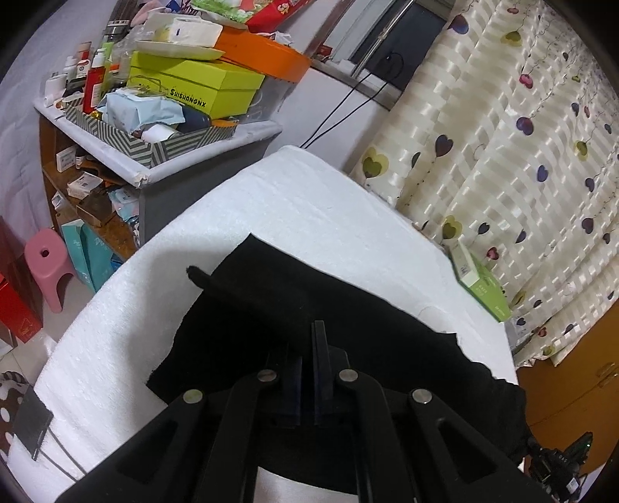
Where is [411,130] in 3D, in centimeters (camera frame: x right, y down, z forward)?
(22.5, -29.2, 41.1)

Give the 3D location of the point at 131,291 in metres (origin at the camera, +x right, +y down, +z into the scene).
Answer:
(-0.127, 0.018, 0.140)

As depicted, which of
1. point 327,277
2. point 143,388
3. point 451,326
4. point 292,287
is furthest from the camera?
point 451,326

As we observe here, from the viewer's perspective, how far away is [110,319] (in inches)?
4.73

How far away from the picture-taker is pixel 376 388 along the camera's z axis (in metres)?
0.071

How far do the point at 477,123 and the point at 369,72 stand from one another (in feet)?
1.012

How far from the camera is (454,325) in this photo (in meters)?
0.338

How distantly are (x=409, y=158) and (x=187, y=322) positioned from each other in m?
0.522

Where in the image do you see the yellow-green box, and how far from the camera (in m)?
[201,83], 0.273 m

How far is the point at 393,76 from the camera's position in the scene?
1.484ft

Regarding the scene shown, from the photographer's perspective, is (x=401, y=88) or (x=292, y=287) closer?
(x=292, y=287)

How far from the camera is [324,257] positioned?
0.275m

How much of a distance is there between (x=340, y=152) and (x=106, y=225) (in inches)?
25.04

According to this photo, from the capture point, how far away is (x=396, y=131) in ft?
1.396

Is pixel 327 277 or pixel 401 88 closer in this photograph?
pixel 327 277

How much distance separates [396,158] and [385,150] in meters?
0.031

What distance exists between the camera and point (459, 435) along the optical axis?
0.151 ft

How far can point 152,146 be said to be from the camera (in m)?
0.218
